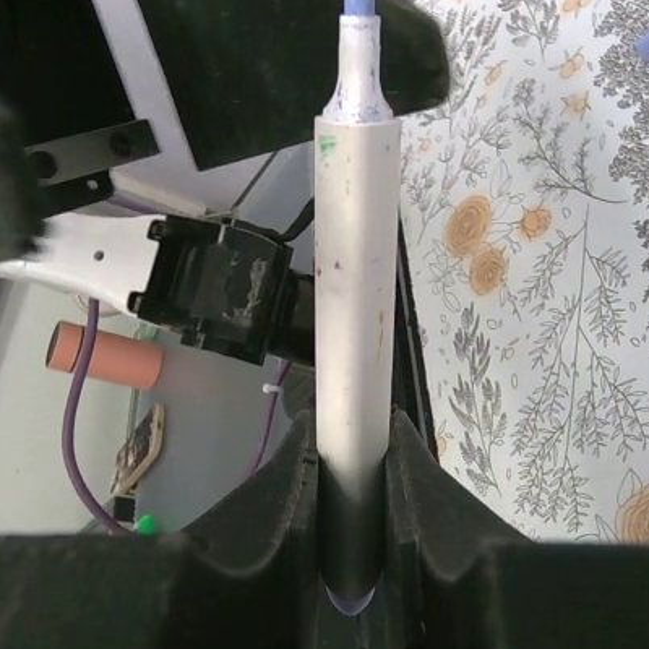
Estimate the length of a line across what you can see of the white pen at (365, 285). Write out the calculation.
True span: about 1.2 cm
Edges: (315, 285), (395, 285)
Span in pixels = 395 - 315 = 80 px
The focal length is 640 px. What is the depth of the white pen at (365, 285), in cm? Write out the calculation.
Depth = focal length * true span / span in pixels = 640 * 1.2 / 80 = 9.6 cm
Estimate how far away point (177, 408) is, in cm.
74.9
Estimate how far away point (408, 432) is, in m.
0.12
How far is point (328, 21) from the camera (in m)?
0.11
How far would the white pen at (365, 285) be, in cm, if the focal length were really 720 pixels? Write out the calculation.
Depth = focal length * true span / span in pixels = 720 * 1.2 / 80 = 10.8 cm
